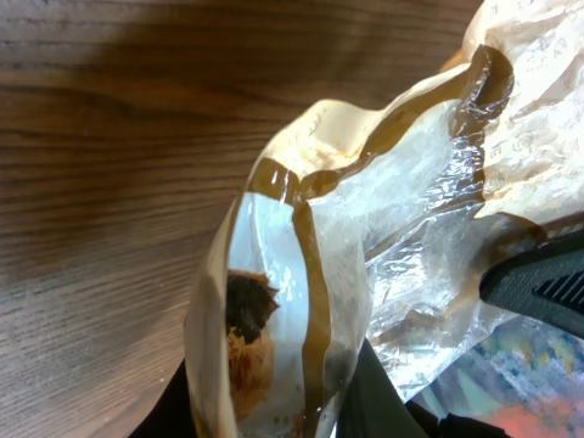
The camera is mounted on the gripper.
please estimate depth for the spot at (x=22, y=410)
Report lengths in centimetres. Approx. 15.6cm
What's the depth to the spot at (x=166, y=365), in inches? Approx. 8.4in
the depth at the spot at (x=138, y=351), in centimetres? Approx. 19.3cm
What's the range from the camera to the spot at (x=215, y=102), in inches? Approx. 6.9in
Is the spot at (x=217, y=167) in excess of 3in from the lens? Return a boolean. True
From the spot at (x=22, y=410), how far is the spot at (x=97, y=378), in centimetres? Approx. 3.2cm
